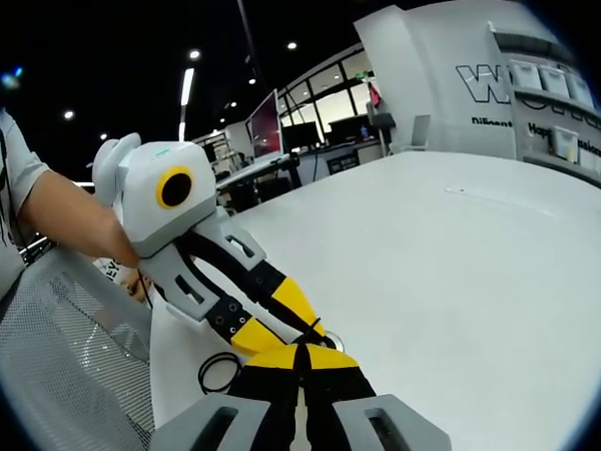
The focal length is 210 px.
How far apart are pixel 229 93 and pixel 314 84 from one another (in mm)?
1706

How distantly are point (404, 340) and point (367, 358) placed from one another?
3.2cm

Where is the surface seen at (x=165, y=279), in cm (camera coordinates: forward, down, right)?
(11.9, 3.5, -9.1)

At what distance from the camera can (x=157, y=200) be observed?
0.107 meters

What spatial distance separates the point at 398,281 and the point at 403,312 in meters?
0.043

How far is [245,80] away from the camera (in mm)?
3268

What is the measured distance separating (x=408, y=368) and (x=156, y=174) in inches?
7.99

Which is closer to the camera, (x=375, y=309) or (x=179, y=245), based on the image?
(x=179, y=245)

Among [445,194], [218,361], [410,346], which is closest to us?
[410,346]

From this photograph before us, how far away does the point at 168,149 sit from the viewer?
4.30 inches

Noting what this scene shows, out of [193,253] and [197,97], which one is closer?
[193,253]

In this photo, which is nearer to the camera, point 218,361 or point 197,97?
point 218,361

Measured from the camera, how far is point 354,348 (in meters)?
0.140

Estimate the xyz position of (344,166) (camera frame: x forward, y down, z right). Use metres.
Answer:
(2.193, -0.633, 0.465)

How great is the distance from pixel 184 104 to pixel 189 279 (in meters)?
4.009

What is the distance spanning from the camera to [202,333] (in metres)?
0.192

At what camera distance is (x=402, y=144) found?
214.5cm

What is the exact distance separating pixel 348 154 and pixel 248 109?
3.665 meters

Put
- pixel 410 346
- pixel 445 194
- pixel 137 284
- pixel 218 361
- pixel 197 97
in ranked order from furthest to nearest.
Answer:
pixel 197 97, pixel 137 284, pixel 445 194, pixel 218 361, pixel 410 346

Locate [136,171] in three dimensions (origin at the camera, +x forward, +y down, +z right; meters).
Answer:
(0.094, -0.033, -0.095)

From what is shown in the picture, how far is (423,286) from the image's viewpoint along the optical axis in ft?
0.575

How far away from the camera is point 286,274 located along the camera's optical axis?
0.261 meters

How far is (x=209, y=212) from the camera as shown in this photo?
159 mm
